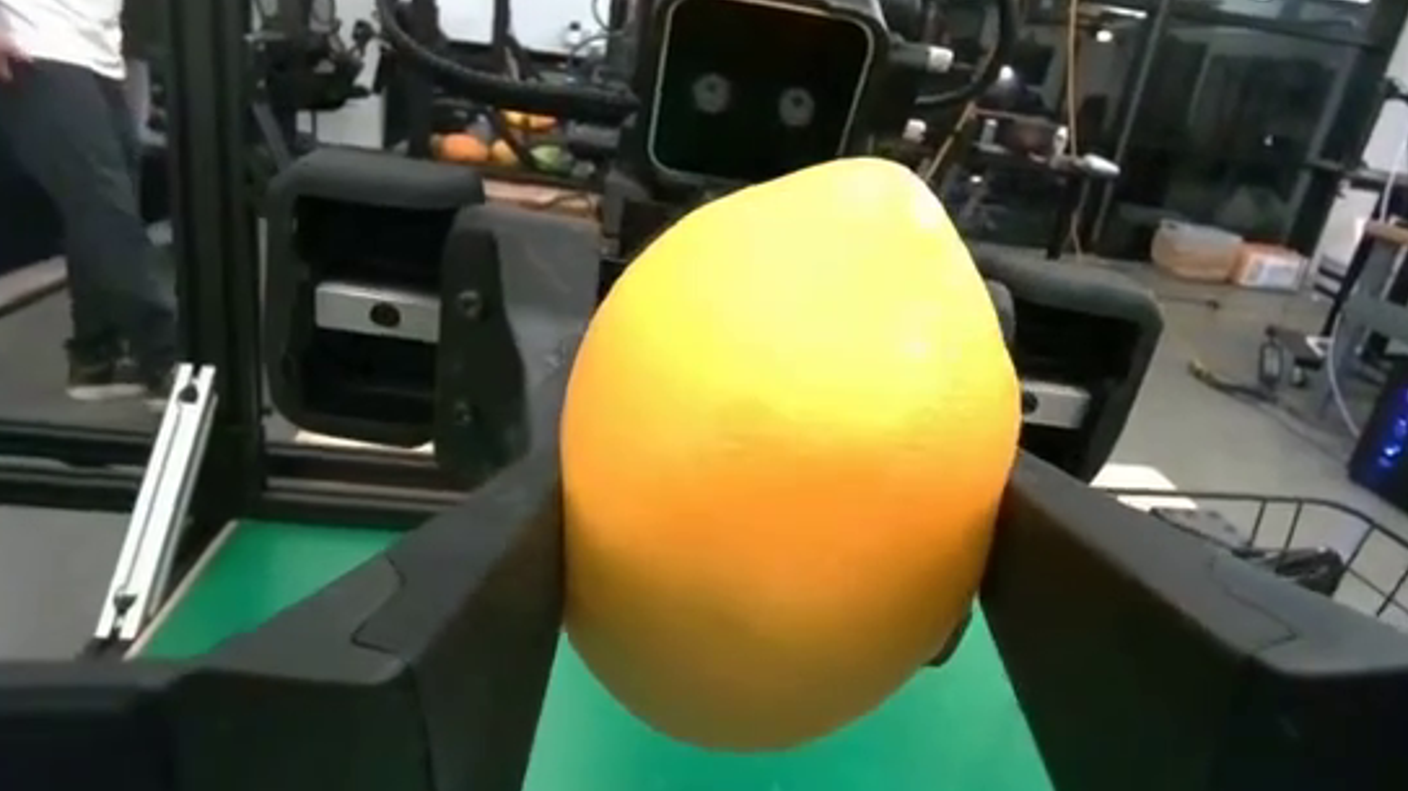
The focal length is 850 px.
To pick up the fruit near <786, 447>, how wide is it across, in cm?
The fruit near <786, 447>: about 5 cm.

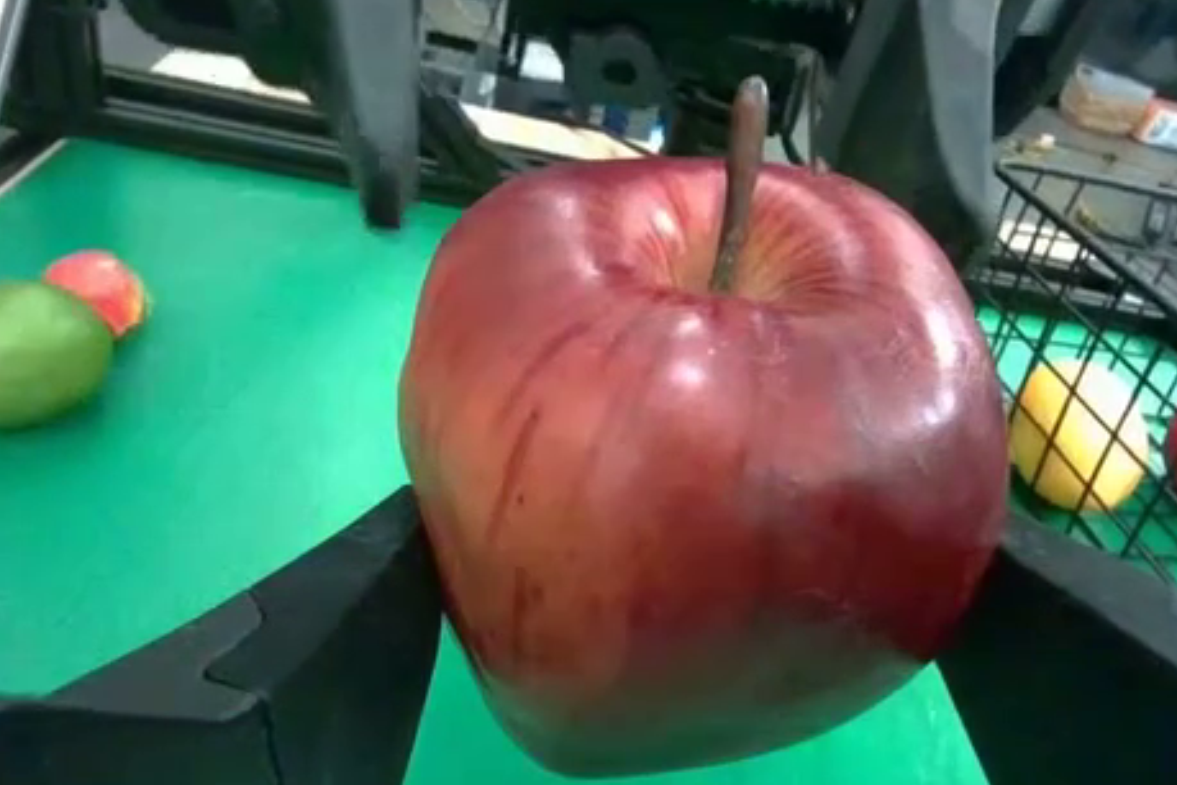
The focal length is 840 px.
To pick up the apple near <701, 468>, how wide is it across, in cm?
The apple near <701, 468>: about 6 cm.

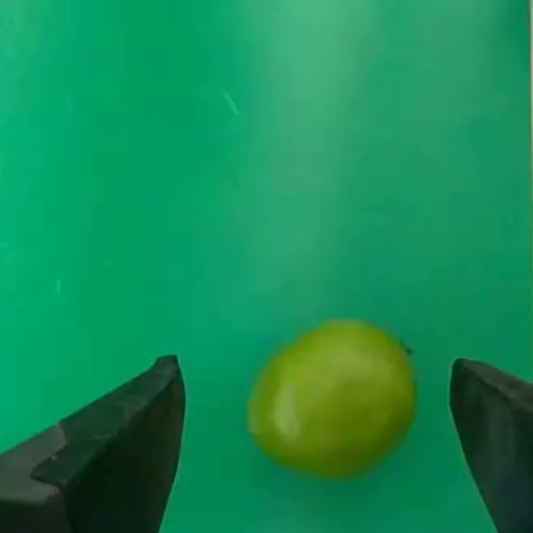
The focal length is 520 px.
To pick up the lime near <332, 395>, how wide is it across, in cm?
The lime near <332, 395>: about 5 cm.

